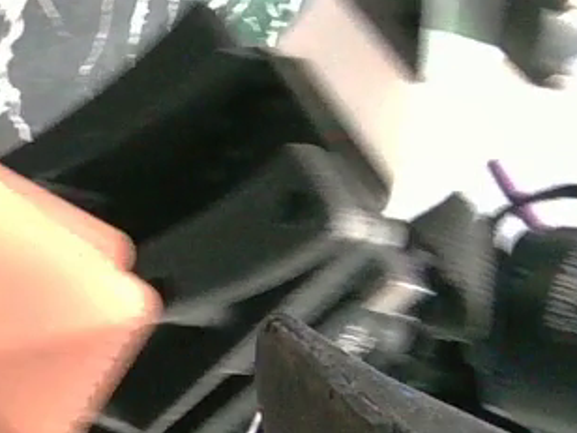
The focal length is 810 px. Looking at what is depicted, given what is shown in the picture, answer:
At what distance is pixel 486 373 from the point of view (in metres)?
0.228

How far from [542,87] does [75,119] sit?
101 millimetres

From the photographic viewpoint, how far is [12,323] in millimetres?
139

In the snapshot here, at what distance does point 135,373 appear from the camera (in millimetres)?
190

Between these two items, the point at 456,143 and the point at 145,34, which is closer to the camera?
the point at 456,143

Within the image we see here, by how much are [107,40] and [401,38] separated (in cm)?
13.8

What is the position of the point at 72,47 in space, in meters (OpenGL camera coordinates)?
(-0.073, 0.057, -0.267)

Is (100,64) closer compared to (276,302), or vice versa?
(276,302)

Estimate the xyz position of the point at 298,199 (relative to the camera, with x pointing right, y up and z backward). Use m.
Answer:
(0.001, 0.003, -0.167)

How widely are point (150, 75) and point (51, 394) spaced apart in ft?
0.267

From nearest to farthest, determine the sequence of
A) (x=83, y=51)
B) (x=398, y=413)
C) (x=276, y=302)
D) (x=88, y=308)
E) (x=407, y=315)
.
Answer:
(x=398, y=413) < (x=88, y=308) < (x=276, y=302) < (x=407, y=315) < (x=83, y=51)

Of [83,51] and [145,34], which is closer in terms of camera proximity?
[83,51]

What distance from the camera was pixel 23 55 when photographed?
24.2 cm

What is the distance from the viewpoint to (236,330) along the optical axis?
0.580 ft

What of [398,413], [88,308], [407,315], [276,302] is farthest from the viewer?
[407,315]

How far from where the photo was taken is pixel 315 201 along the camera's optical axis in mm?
163

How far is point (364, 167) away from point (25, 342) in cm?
8.2

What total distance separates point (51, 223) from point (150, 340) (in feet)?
0.176

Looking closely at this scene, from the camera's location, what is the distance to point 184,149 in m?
0.197

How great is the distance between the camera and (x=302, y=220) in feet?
0.541

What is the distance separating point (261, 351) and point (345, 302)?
1.41 inches

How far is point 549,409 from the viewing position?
0.221 m

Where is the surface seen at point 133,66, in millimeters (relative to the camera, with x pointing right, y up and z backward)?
(-37, 36, -193)
